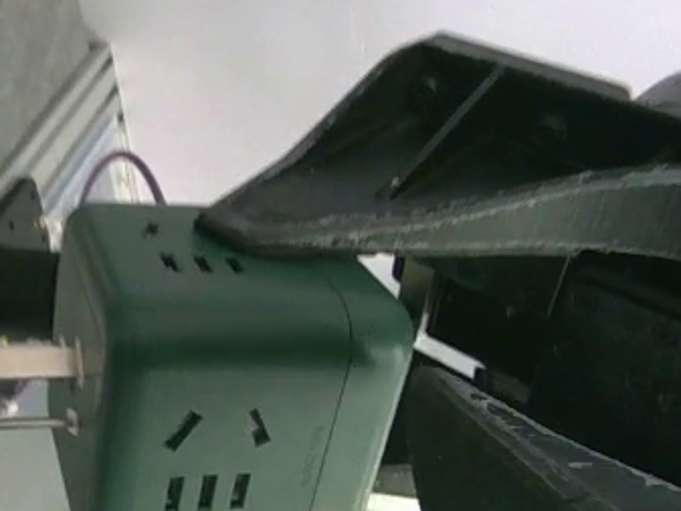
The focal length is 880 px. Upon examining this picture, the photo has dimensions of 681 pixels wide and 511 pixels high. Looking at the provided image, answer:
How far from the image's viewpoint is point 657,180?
0.182m

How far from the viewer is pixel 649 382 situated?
22.5cm

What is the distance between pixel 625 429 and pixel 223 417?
122 mm

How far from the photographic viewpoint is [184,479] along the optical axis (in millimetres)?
152

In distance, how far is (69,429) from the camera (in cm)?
16.4

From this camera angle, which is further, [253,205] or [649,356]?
[649,356]

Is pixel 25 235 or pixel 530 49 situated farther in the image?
pixel 530 49

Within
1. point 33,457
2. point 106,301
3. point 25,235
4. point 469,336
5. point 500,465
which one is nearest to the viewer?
point 500,465

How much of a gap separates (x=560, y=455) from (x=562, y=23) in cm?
68.3

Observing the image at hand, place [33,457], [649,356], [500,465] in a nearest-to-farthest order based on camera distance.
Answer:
1. [500,465]
2. [649,356]
3. [33,457]

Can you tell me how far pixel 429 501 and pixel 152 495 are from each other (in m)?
0.049

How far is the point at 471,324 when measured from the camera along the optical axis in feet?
0.861

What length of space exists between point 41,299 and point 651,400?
0.409m

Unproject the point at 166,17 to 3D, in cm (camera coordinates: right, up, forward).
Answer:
(-15.5, 21.2, 76.2)

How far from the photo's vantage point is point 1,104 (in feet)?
1.933

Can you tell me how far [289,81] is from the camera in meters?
0.793

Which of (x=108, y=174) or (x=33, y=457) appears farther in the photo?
(x=108, y=174)

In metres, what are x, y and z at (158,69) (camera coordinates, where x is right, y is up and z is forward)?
(-0.169, 0.173, 0.795)

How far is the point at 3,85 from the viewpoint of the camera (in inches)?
23.31

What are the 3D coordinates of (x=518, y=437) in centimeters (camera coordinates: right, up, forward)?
(2.0, -2.2, 11.0)

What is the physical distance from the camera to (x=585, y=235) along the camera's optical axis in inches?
7.30

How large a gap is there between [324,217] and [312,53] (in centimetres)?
62.2

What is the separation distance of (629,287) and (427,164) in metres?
0.065
